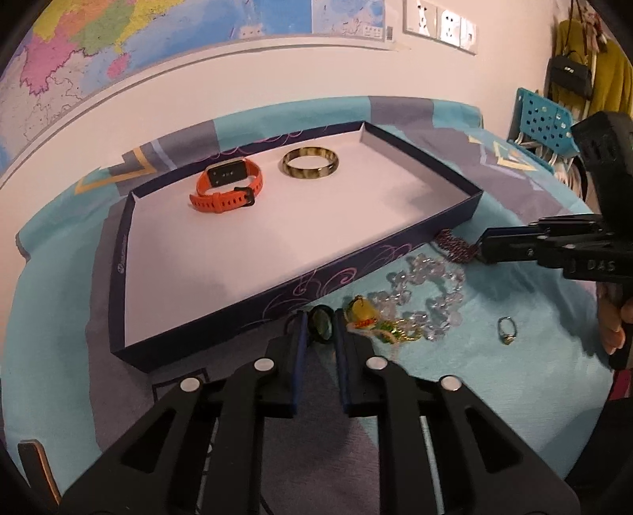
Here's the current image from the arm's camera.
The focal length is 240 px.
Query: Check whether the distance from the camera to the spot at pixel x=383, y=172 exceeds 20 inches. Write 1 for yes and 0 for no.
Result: 0
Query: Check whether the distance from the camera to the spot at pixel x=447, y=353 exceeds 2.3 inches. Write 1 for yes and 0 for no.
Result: 1
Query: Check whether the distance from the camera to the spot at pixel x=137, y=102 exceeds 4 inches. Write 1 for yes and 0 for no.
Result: 1
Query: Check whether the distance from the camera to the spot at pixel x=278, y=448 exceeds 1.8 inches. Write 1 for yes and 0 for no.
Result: 1
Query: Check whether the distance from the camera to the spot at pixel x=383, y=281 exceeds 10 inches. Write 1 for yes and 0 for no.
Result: 0
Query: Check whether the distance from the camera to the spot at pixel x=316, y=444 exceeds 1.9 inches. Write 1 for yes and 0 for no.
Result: 1
